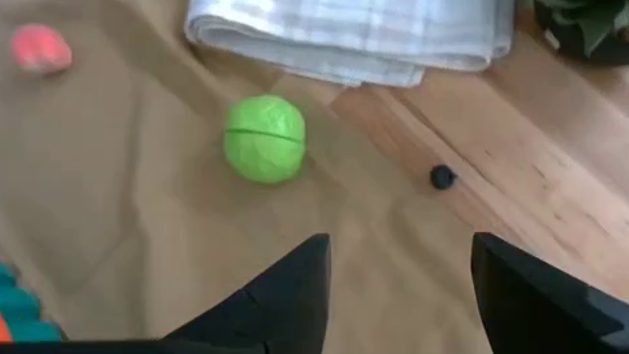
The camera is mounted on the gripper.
**distance from camera to the spot at (152, 31) (cm)?**
31.1 cm.

**If I drew a straight line from the light green ball at pixel (265, 138) to the spot at (186, 117), how long would it be (cm)?**
8.1 cm.

**Of the light green ball at pixel (265, 138) and the spot at (186, 117), which is a longer way from the camera?**
The spot at (186, 117).

